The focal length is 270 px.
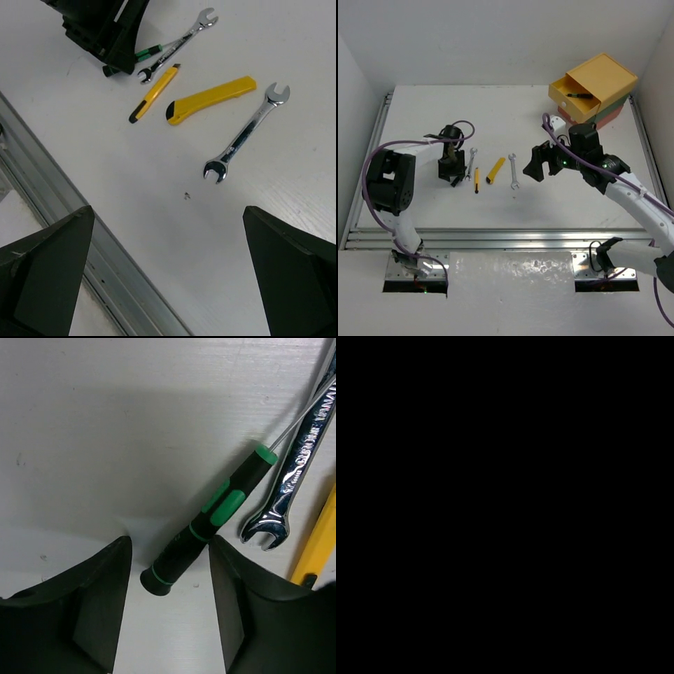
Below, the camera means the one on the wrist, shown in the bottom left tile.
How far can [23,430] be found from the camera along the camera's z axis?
4.33 inches

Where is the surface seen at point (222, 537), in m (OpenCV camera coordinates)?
(0.029, 0.016, 0.143)

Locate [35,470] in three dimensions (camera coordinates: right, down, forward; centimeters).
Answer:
(-5.7, -1.5, 12.1)

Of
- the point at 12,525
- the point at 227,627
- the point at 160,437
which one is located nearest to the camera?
the point at 227,627

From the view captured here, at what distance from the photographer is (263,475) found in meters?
0.12

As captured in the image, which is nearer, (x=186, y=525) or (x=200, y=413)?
(x=200, y=413)

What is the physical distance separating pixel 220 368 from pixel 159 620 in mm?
165

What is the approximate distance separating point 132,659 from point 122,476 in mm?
180

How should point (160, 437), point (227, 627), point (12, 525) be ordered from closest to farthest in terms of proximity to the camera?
point (227, 627) → point (160, 437) → point (12, 525)

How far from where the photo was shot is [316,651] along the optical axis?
3.7cm

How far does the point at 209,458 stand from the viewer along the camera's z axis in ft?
0.39

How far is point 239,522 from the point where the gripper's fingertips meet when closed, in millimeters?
39

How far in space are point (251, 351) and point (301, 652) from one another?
9.3 cm

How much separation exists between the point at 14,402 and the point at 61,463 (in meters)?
0.03

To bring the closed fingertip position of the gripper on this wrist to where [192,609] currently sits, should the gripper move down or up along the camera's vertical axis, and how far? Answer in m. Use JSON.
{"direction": "down", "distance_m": 0.052}

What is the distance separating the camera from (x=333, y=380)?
9.7cm

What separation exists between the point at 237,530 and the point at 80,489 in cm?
8.0

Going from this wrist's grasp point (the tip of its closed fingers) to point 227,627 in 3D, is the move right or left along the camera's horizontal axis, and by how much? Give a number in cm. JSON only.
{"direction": "right", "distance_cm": 1.9}

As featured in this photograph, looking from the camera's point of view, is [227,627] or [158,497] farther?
[158,497]

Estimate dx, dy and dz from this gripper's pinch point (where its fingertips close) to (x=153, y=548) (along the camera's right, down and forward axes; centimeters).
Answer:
(-0.9, 0.5, 0.1)

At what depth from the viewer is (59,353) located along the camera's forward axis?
0.309 ft

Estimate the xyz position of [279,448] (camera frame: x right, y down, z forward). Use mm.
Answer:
(48, -24, 115)

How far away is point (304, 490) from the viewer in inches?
5.03

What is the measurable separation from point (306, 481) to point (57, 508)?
119 mm

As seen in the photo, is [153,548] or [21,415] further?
[153,548]

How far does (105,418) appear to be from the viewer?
10.7 centimetres

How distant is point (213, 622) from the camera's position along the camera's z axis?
0.644ft
